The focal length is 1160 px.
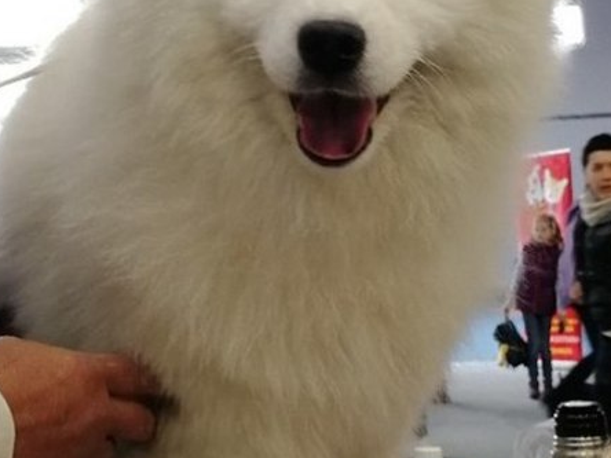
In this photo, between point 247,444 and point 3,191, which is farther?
point 3,191

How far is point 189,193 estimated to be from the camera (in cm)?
125

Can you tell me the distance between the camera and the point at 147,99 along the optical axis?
1.26 meters

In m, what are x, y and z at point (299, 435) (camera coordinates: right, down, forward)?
(-0.01, 0.22, 1.24)

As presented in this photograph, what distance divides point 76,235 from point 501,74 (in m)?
0.51

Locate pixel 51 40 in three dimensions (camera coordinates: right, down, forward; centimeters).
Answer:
(-35, -26, 160)

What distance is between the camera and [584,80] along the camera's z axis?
1321cm

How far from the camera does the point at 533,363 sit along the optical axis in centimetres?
691

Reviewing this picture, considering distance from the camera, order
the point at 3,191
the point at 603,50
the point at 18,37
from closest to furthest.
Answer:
the point at 3,191, the point at 18,37, the point at 603,50

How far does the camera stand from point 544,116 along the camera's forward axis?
1.40m

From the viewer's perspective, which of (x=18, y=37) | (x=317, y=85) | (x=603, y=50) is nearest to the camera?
(x=317, y=85)

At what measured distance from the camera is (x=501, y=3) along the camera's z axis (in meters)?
1.31

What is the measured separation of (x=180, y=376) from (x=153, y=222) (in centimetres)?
17

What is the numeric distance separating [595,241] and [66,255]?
10.2ft

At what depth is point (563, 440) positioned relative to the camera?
6.48 feet

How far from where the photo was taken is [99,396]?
1.15m

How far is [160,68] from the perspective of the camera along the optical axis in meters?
1.26

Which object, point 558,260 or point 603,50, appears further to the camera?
point 603,50

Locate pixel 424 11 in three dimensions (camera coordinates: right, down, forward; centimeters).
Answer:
(13, -24, 127)

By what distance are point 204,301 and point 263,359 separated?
9 cm

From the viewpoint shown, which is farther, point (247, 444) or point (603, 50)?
point (603, 50)

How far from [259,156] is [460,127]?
9.3 inches

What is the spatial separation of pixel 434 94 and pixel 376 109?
82 mm
